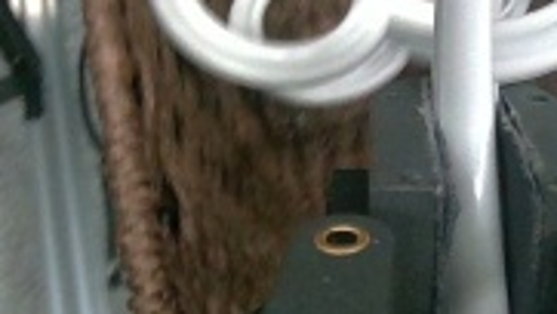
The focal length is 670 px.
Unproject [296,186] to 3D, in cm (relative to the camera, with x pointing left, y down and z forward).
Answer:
(-0.8, 1.0, 24.4)

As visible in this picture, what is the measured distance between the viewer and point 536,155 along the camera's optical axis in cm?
8.2

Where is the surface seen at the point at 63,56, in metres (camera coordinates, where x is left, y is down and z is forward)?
(0.359, -0.174, 1.208)

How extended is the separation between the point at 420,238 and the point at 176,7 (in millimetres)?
114

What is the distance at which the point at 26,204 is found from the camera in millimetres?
1139

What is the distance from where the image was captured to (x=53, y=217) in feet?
3.660

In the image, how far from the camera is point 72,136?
1.152 m

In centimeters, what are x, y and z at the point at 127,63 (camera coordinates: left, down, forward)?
(3.0, -2.0, 14.4)

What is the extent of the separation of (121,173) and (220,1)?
143 millimetres

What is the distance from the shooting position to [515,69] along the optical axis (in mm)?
134

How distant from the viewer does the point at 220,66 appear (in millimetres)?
171

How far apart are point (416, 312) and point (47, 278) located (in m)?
1.076

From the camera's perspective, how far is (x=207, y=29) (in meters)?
0.173

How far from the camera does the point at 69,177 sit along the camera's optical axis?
3.703 ft

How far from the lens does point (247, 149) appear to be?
219 millimetres

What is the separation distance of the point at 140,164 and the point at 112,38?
2.8cm
